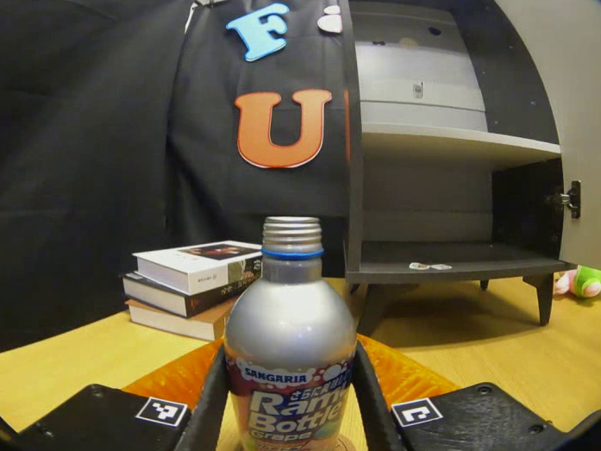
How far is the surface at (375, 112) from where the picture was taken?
0.568 meters.

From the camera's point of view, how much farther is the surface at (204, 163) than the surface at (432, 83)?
0.281 meters.

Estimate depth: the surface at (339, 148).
0.766 meters.

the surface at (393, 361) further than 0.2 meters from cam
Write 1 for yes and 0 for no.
0

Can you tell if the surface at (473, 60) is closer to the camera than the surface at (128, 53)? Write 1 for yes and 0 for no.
1

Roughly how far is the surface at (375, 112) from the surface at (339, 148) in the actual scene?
0.211 meters.

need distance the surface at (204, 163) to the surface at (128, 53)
0.555 meters.

